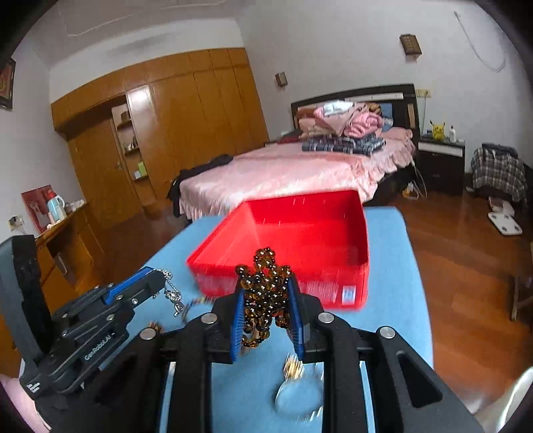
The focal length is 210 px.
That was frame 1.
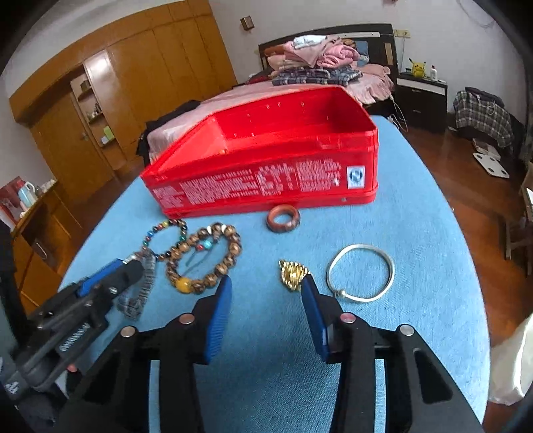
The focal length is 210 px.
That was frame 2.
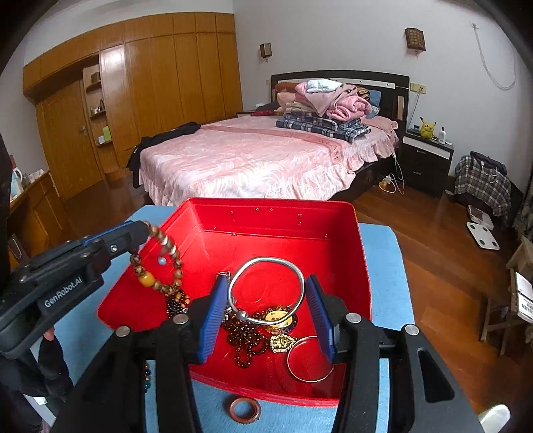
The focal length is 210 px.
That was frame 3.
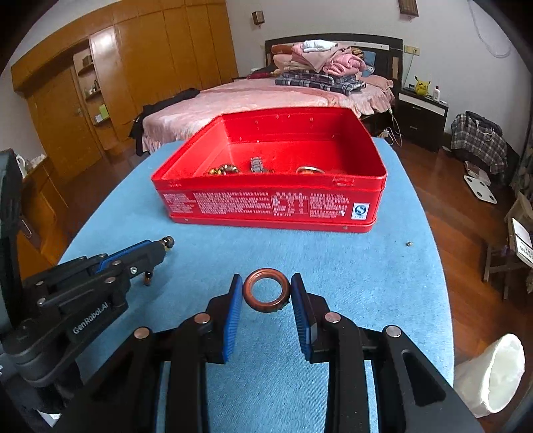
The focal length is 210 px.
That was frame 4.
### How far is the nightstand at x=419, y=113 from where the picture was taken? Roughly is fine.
Looks like 117 cm.

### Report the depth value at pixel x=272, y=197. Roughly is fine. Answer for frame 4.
Looks like 18 cm.

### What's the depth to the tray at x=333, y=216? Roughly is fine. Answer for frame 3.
Approximately 27 cm.

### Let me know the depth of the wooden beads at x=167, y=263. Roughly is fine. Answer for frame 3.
I'd estimate 25 cm.

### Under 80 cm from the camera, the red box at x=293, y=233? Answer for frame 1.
Yes

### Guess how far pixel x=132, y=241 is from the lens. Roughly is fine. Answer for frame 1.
The camera is 214 cm from pixel x=132, y=241.

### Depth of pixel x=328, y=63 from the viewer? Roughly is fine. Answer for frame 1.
193 cm, roughly.

